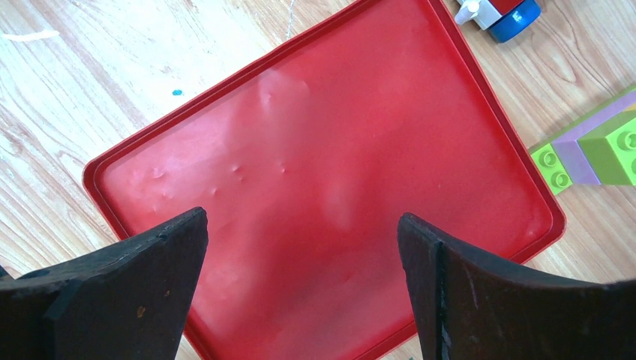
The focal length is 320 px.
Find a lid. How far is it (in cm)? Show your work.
Position in the image: (337, 150)
Edges: (246, 66), (411, 337)
Apparent span = sqrt((411 - 246)^2 + (337 - 66)^2) = 317 px
Actual span ≈ 20.5 cm
Depth = focal length * actual span / apparent span = 320 * 20.5 / 317 = 20.7 cm
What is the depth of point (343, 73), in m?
0.208
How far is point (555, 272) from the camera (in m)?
0.220
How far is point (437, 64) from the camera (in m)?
0.211
